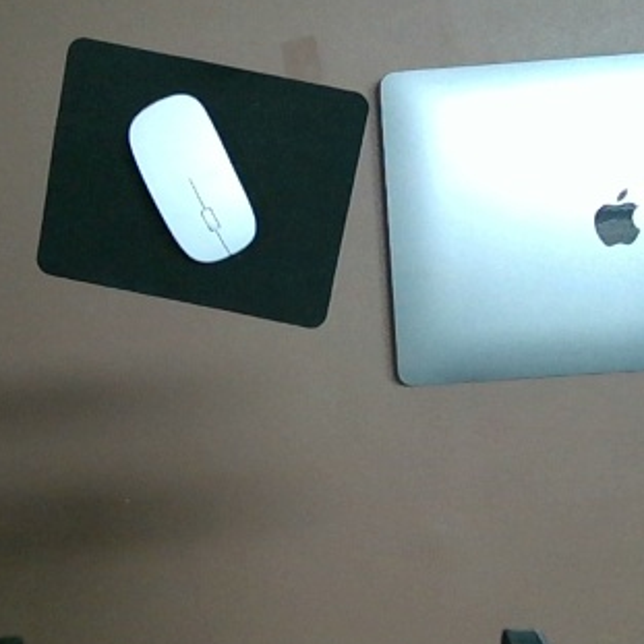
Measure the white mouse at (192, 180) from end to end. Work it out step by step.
Real size ≈ 11.1 cm
Edge pixels: (153, 102), (230, 256)
Apparent size = √((230 − 153)² + (256 − 102)²) = 172 px
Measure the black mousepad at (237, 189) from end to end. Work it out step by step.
Real size ≈ 20.5 cm
Edge pixels: (52, 152), (346, 212)
Apparent size = √((346 − 52)² + (212 − 152)²) = 300 px
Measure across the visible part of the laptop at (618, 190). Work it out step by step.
Real size ≈ 21.0 cm
Edge pixels: (609, 56), (631, 370)
Apparent size = √((631 − 609)² + (370 − 56)²) = 315 px
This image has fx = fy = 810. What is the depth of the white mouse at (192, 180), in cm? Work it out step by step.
Distance = focal length × real size ÷ apparent size = 810 × 11.1 ÷ 172 = 52.3 cm
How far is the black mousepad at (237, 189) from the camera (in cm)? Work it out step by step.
Distance = focal length × real size ÷ apparent size = 810 × 20.5 ÷ 300 = 55.4 cm
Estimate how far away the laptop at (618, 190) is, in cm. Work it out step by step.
Distance = focal length × real size ÷ apparent size = 810 × 21.0 ÷ 315 = 54.0 cm
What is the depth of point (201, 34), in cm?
53.1
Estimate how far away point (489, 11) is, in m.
0.52
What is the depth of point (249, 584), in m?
0.59
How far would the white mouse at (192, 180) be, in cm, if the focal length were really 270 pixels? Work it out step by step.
Distance = focal length × real size ÷ apparent size = 270 × 11.1 ÷ 172 = 17.4 cm
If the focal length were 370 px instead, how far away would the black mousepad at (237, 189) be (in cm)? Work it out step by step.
Distance = focal length × real size ÷ apparent size = 370 × 20.5 ÷ 300 = 25.3 cm
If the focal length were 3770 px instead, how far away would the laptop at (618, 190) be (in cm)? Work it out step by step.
Distance = focal length × real size ÷ apparent size = 3770 × 21.0 ÷ 315 = 251.3 cm
